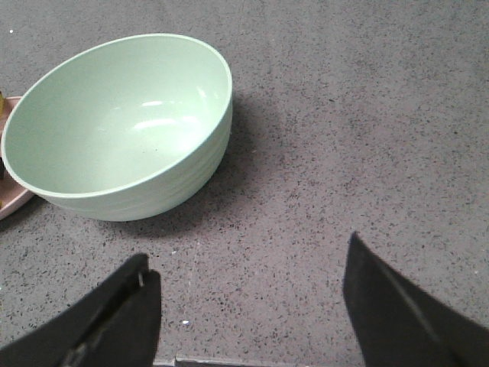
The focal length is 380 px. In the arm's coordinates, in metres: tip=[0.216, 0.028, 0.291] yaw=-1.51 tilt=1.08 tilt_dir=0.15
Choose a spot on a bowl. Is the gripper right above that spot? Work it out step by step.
Bowl: pixel (118, 135)
Spot straight below the gripper: below the image
Offset right in the image ~ -0.164 m
Offset up in the image ~ 0.243 m
Image right, in the arm's axes = (cos(yaw), sin(yaw)) = (cos(-1.51), sin(-1.51)) = (0.061, -0.998)
Image up, in the arm's axes = (-sin(yaw), cos(yaw)) = (0.998, 0.061)
Move = offset right * image right + offset up * image up = -0.164 * (0.061, -0.998) + 0.243 * (0.998, 0.061) = (0.233, 0.178) m
Goal = tip + move = (0.216, 0.028) + (0.233, 0.178) = (0.449, 0.206) m
Distance to move = sqrt(0.233**2 + 0.178**2) = 0.293 m
Lined up (within 0.02 m)? 0.293 >= 0.02, so no
